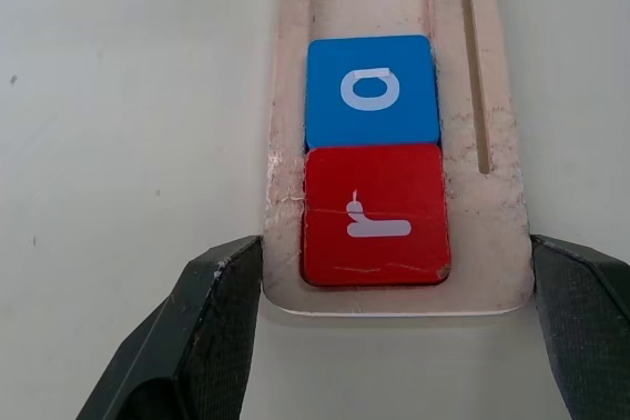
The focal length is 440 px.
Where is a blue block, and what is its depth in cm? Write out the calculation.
Position in the image: (371, 88)
Edge pixels: (306, 94), (435, 88)
Apparent span = sqrt((435 - 306)**2 + (94 - 88)**2) = 129 px
Actual span ~ 3.0 cm
Distance from the camera = focal length * actual span / apparent span = 440 * 3.0 / 129 = 10.2 cm
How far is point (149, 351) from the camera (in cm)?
6.2
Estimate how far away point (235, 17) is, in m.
0.121
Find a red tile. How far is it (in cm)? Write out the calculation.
Position in the image: (375, 228)
Edge pixels: (304, 217), (445, 213)
Apparent span = sqrt((445 - 304)**2 + (217 - 213)**2) = 141 px
Actual span ~ 3.0 cm
Distance from the camera = focal length * actual span / apparent span = 440 * 3.0 / 141 = 9.4 cm
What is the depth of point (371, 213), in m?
0.093
